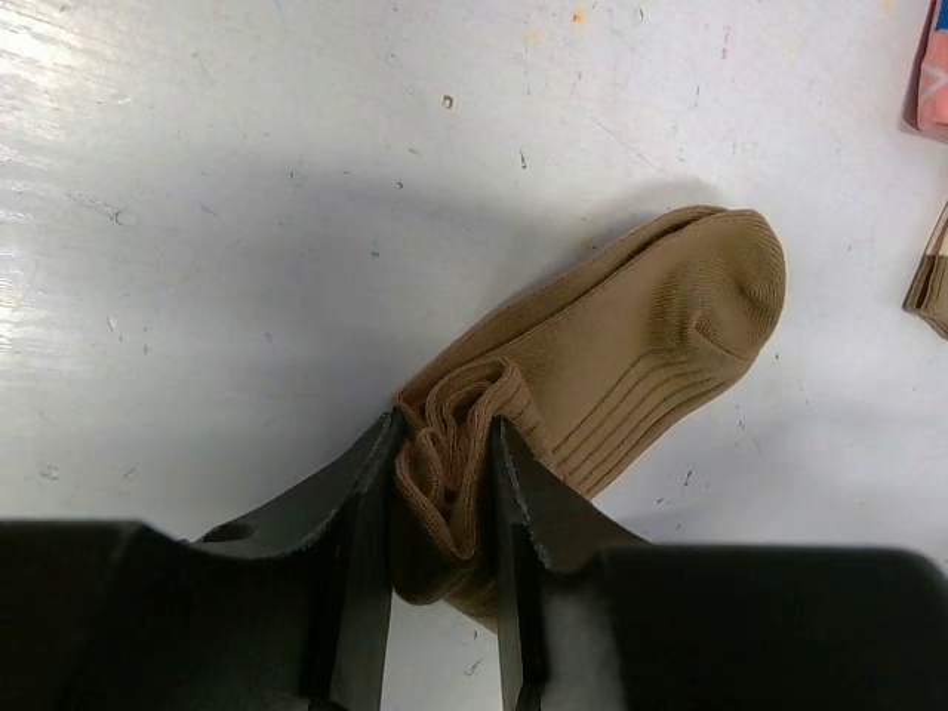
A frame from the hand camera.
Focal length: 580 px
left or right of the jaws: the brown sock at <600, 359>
It's right for the brown sock at <600, 359>.
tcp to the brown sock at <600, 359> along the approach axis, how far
Still 3.0 centimetres.
